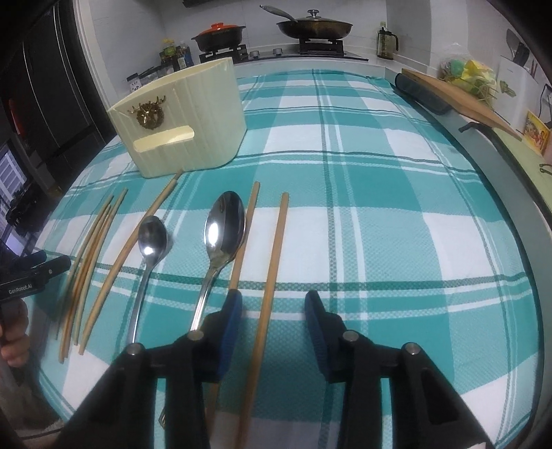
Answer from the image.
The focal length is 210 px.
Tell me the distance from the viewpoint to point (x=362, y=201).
191 mm
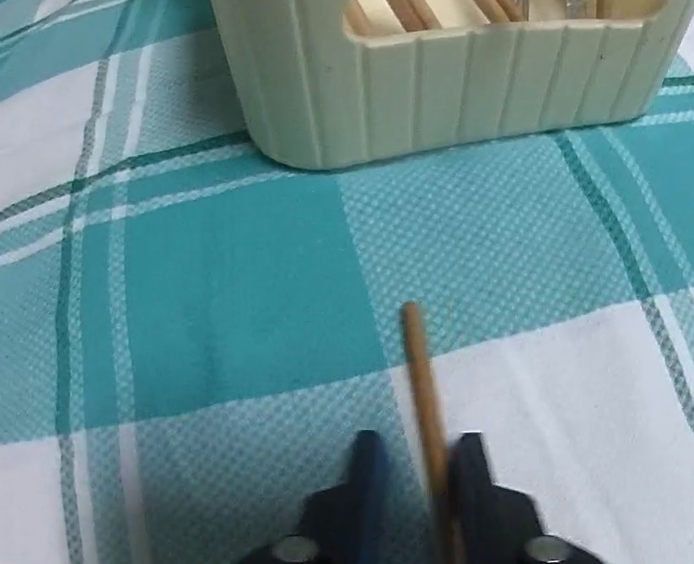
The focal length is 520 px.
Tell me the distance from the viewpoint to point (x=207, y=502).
121 mm
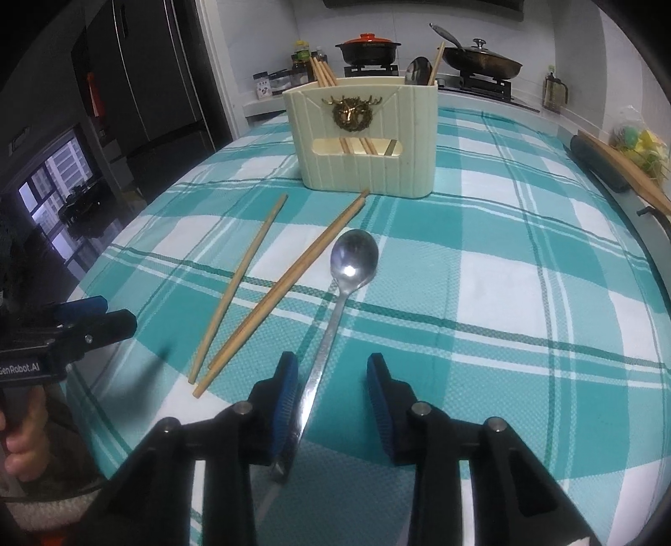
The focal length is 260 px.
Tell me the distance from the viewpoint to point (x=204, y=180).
394 mm
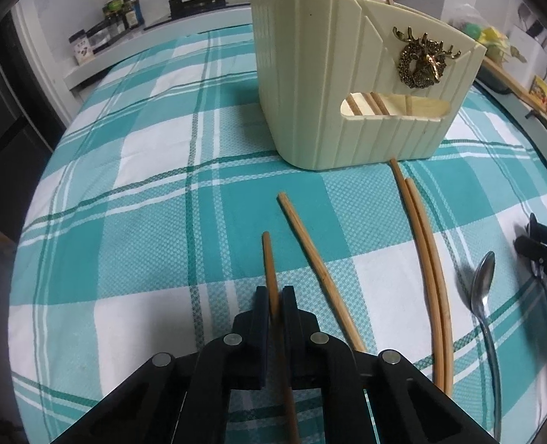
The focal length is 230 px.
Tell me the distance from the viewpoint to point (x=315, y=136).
138 mm
